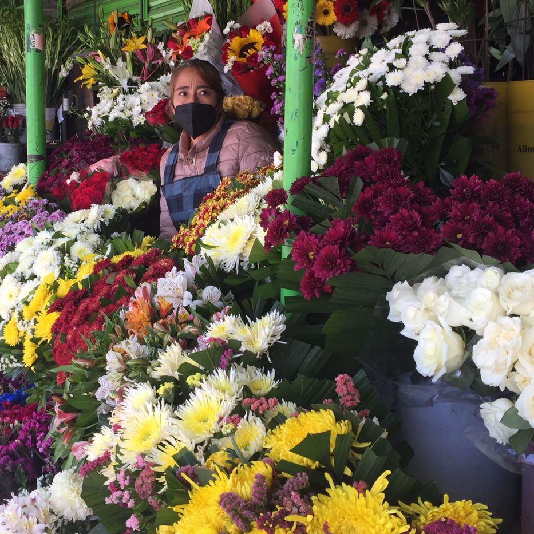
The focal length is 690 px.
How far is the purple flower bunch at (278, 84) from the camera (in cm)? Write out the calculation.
Edge pixels: (281, 52), (281, 123)
Real size ≈ 25.8 cm
Apparent size = 123 - 52 = 71 px
Distance = focal length * real size / apparent size = 690 * 25.8 / 71 = 250.7 cm
